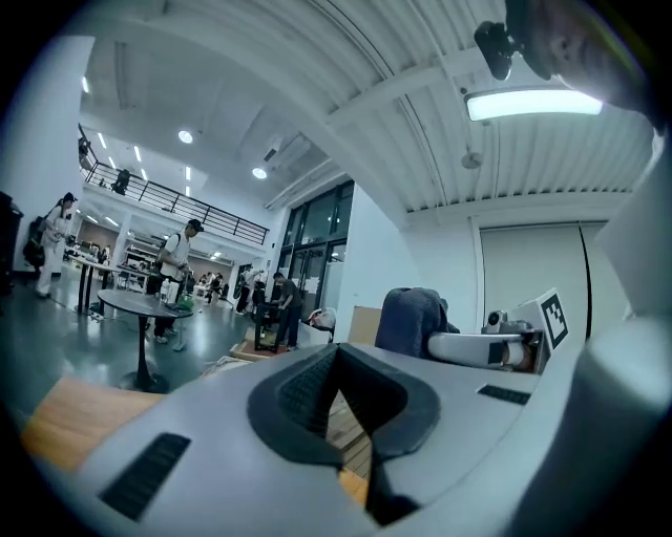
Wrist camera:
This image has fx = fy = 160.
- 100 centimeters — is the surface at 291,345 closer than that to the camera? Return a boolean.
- false
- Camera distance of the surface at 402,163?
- Depth: 159.1 centimeters.
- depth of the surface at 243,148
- That's 425.4 centimeters.
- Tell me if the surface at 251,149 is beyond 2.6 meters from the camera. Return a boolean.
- true
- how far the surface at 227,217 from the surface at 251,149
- Close to 280.5 centimeters.
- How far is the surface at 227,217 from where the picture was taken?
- 552.3 centimeters or so.
